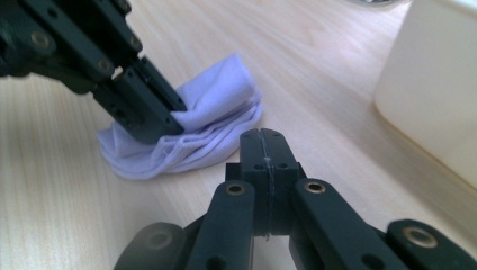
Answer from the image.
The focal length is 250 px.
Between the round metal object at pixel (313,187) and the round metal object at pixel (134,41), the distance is 10.6 centimetres.
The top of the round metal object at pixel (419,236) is 6.6 centimetres above the table.
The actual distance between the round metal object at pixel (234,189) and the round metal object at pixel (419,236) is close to 4.6 centimetres.
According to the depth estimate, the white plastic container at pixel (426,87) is 11.4 centimetres from the camera.
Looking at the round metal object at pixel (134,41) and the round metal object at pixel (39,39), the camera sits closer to the round metal object at pixel (39,39).
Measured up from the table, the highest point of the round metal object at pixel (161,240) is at 7.0 centimetres.
